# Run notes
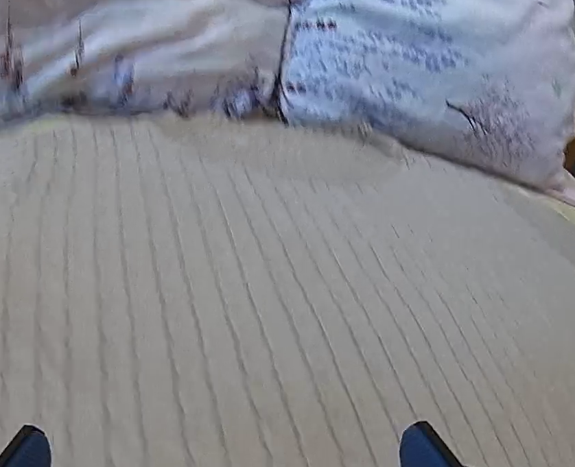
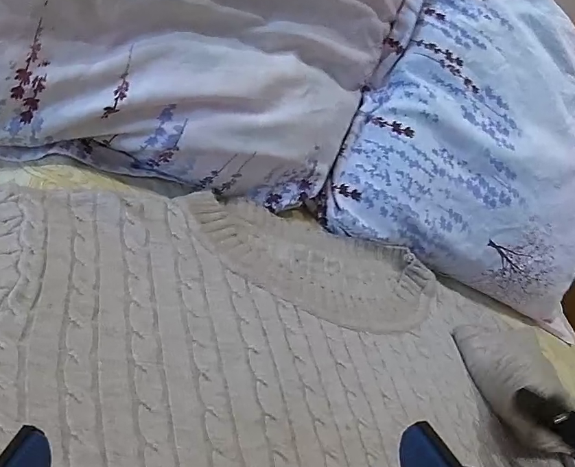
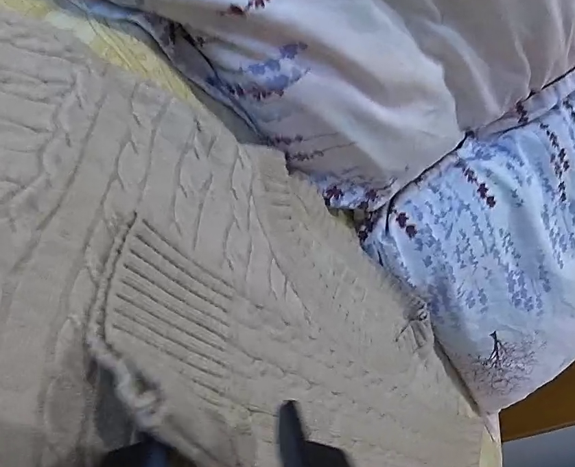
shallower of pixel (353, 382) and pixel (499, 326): pixel (353, 382)
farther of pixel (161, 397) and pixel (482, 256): pixel (482, 256)
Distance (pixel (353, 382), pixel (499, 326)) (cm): 20.5
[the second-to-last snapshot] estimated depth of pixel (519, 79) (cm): 34.3
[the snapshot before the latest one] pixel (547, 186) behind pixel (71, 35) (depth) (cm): 16.6
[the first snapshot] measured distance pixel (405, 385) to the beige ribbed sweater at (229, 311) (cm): 8.7
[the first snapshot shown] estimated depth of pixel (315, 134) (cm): 37.5
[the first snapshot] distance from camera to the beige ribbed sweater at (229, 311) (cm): 18.6
